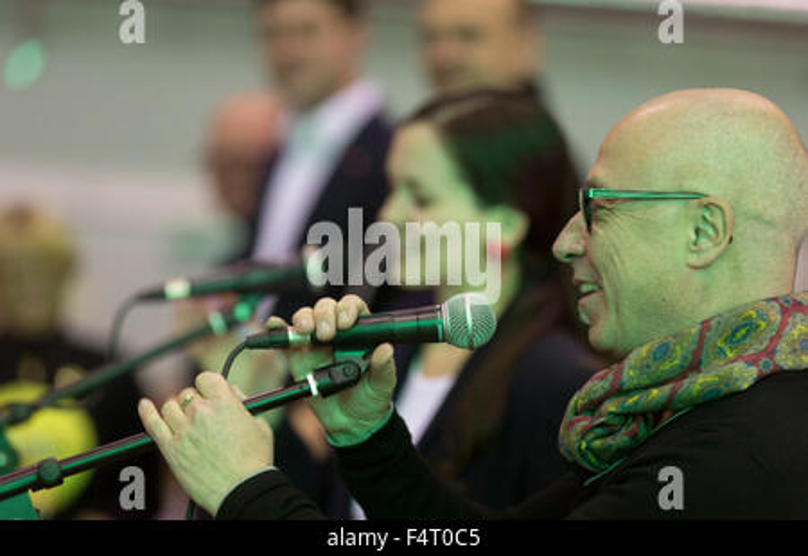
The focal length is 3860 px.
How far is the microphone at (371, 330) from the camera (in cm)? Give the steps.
Edges: (243, 340), (490, 338)
True span across the view ≈ 22.1 cm
Apparent span = √((490 − 243)² + (340 − 338)²) = 247 px
Depth = focal length × true span / apparent span = 3860 × 22.1 / 247 = 345.4 cm
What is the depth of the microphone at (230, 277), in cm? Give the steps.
Edges: (136, 293), (325, 270)
True span across the view ≈ 19.4 cm
Apparent span = √((325 − 136)² + (293 − 270)²) = 190 px
Depth = focal length × true span / apparent span = 3860 × 19.4 / 190 = 394.1 cm
